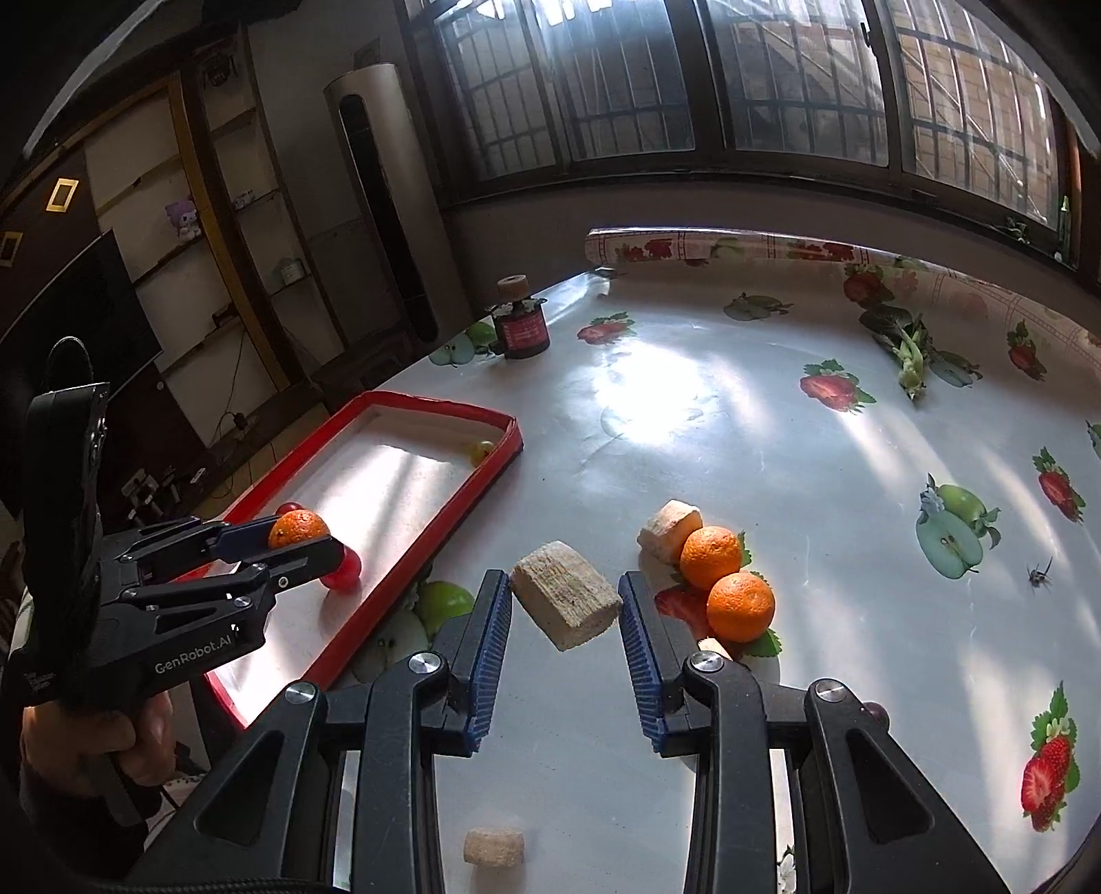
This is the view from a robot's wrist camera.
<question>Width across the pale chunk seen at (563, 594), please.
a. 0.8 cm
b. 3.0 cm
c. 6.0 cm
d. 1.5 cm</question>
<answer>b. 3.0 cm</answer>
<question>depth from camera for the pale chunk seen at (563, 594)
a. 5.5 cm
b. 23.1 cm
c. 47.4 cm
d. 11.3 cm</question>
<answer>d. 11.3 cm</answer>
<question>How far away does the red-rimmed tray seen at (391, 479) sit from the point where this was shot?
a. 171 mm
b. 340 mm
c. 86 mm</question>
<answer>b. 340 mm</answer>
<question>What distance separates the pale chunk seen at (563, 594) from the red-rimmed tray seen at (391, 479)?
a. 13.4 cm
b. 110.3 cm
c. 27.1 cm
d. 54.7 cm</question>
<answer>c. 27.1 cm</answer>
